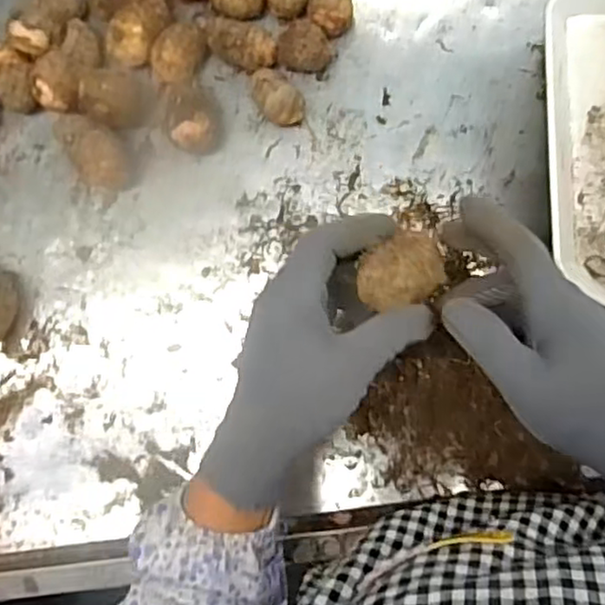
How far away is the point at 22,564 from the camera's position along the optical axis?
55.2 cm

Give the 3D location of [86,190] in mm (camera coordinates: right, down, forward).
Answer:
(-171, -94, 565)

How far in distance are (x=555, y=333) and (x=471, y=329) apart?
0.137ft

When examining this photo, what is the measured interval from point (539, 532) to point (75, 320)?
386 millimetres

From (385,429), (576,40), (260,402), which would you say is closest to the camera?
(260,402)

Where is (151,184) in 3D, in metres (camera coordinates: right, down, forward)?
(-0.119, -0.099, 0.558)

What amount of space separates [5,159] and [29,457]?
0.237 metres

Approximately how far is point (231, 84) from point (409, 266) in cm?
27.7

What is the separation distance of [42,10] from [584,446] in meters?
0.503

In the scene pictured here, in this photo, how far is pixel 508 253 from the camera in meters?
0.331

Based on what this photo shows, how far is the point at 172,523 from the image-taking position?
1.214ft

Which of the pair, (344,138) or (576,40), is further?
(344,138)

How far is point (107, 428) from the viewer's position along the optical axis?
55.4 centimetres

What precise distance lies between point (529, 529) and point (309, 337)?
0.480 ft

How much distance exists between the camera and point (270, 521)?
0.380 metres

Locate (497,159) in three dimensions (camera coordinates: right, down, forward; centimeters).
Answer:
(16.1, -11.8, 52.4)

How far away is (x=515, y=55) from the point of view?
522 millimetres

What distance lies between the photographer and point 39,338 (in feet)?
1.845

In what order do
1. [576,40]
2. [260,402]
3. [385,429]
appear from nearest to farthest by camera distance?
[260,402] → [576,40] → [385,429]

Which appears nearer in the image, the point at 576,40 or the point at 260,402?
the point at 260,402

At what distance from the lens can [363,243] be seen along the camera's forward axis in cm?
35.7

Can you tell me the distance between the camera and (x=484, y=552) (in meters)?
0.302

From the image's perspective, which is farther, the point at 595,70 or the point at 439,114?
the point at 439,114
